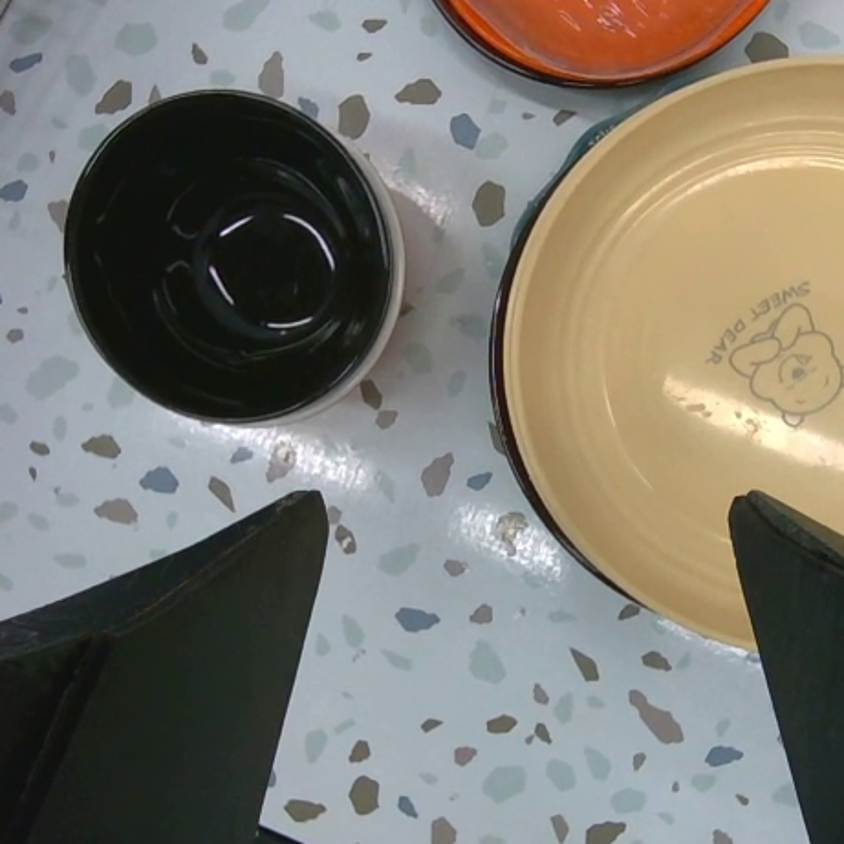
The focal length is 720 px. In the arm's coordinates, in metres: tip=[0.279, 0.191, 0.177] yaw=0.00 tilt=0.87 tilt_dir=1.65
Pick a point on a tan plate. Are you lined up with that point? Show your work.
Tan plate: pixel (811, 286)
Going straight down, the gripper lands at: (556, 470)
Offset right in the picture ~ 0.090 m
Offset up in the picture ~ 0.065 m
Picture right, in the arm's axes = (cos(yaw), sin(yaw)) = (cos(0.00), sin(0.00)) = (1.000, 0.000)
Picture up, in the arm's axes = (-sin(yaw), cos(yaw)) = (0.000, 1.000)
Move = offset right * picture right + offset up * picture up = 0.090 * (1.000, 0.000) + 0.065 * (0.000, 1.000) = (0.090, 0.065) m
Target = tip + move = (0.279, 0.191) + (0.090, 0.065) = (0.369, 0.256) m
Distance to move = sqrt(0.090**2 + 0.065**2) = 0.111 m
Lined up (within 0.02 m)? 0.111 >= 0.02, so no
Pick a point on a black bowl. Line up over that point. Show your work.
Black bowl: pixel (233, 240)
Going straight down, the gripper lands at: (556, 470)
Offset right in the picture ~ -0.130 m
Offset up in the picture ~ 0.088 m
Picture right, in the arm's axes = (cos(yaw), sin(yaw)) = (cos(0.00), sin(0.00)) = (1.000, 0.000)
Picture up, in the arm's axes = (-sin(yaw), cos(yaw)) = (0.000, 1.000)
Move = offset right * picture right + offset up * picture up = -0.130 * (1.000, 0.000) + 0.088 * (0.000, 1.000) = (-0.130, 0.088) m
Target = tip + move = (0.279, 0.191) + (-0.130, 0.088) = (0.149, 0.279) m
Distance to move = sqrt((-0.130)**2 + 0.088**2) = 0.157 m
Lined up to begin with (within 0.02 m)? 0.157 >= 0.02, so no
